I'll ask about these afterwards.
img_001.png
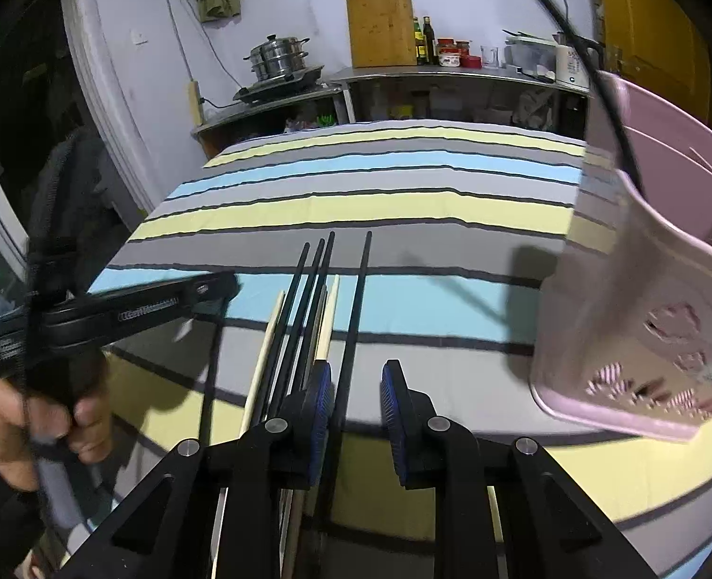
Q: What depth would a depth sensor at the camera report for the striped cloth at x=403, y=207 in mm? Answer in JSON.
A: {"estimate_mm": 240}
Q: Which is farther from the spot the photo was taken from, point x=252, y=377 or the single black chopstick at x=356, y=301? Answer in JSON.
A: {"estimate": "single black chopstick at x=356, y=301"}
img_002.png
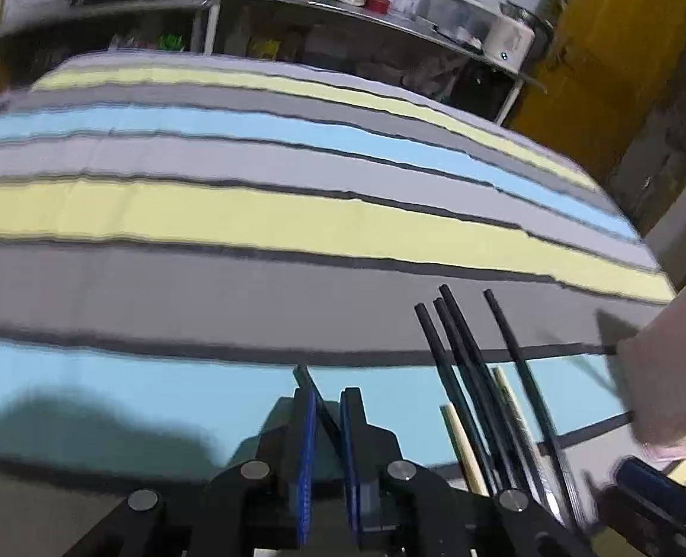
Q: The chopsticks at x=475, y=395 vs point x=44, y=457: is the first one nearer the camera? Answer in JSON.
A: {"estimate": false}
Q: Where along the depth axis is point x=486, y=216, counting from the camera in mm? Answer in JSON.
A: {"estimate_mm": 249}
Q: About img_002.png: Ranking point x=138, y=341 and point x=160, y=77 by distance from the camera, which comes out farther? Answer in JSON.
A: {"estimate": "point x=160, y=77"}
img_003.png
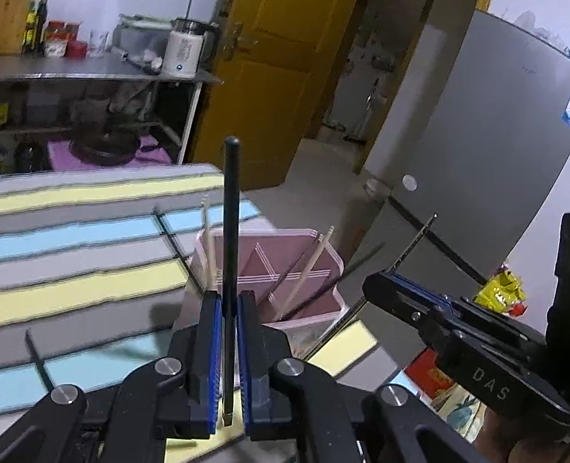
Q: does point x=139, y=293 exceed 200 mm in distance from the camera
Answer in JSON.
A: {"estimate": true}
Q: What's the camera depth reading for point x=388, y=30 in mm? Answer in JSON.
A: {"estimate_mm": 3159}
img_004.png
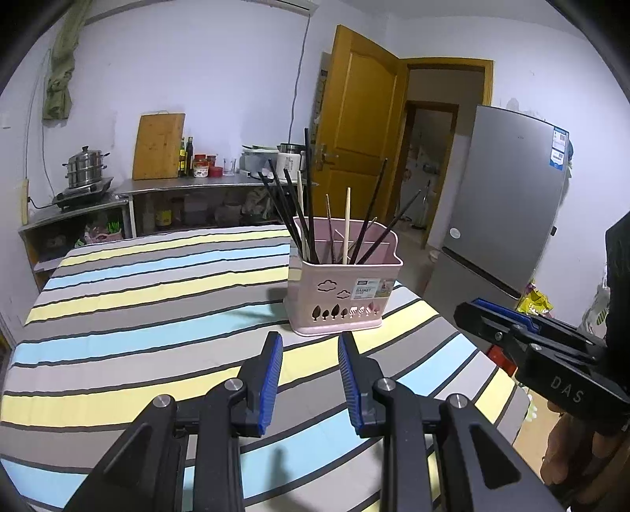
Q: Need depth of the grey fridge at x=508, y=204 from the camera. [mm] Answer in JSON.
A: {"estimate_mm": 749}
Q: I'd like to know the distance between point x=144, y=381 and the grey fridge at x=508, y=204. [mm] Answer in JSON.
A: {"estimate_mm": 1243}
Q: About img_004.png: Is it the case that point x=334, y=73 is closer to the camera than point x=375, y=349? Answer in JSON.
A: {"estimate": false}
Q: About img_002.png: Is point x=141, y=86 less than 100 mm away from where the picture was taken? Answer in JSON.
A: {"estimate": false}
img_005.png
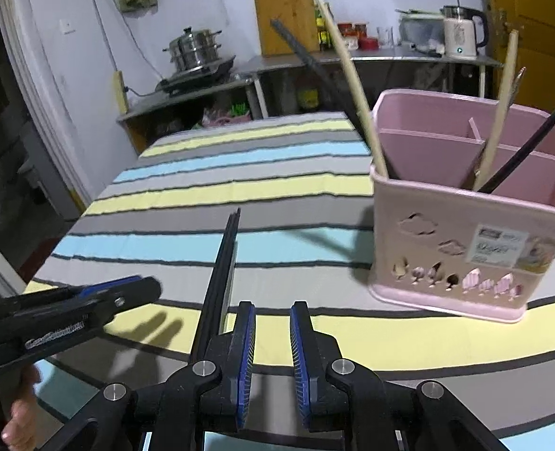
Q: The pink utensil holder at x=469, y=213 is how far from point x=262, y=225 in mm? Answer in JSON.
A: {"estimate_mm": 223}
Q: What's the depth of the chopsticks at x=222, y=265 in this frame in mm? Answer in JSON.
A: {"estimate_mm": 290}
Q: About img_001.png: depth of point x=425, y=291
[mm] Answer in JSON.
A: {"estimate_mm": 176}
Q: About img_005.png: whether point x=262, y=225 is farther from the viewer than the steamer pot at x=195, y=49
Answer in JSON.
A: {"estimate": false}
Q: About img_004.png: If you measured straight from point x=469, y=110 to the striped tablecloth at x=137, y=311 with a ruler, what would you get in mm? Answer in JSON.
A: {"estimate_mm": 3329}
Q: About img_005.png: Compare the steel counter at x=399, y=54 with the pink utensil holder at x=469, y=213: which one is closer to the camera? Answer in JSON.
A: {"estimate": "pink utensil holder"}
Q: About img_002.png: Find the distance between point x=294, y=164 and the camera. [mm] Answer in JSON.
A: {"estimate_mm": 219}
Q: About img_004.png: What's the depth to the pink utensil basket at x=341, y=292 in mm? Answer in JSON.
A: {"estimate_mm": 313}
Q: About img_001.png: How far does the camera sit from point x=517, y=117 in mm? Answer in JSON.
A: {"estimate_mm": 1050}
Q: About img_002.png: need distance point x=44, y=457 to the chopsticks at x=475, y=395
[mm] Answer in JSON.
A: {"estimate_mm": 174}
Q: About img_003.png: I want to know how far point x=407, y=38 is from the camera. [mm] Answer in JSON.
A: {"estimate_mm": 3048}
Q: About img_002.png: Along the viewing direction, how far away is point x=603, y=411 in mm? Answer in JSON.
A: {"estimate_mm": 165}
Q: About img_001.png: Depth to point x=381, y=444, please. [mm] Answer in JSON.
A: {"estimate_mm": 121}
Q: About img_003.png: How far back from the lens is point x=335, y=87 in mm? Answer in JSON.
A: {"estimate_mm": 3384}
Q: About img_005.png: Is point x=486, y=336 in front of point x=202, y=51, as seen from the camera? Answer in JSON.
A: {"estimate": true}
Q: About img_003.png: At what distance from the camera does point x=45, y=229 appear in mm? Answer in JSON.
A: {"estimate_mm": 389}
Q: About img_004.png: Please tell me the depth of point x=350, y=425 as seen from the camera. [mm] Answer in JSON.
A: {"estimate_mm": 215}
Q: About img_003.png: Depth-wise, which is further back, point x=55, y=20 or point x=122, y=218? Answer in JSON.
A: {"estimate": "point x=55, y=20"}
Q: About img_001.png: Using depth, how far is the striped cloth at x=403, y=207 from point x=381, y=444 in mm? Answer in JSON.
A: {"estimate_mm": 188}
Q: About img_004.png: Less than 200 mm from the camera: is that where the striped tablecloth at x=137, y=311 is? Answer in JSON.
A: {"estimate": false}
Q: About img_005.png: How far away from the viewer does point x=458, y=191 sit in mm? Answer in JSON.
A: {"estimate_mm": 140}
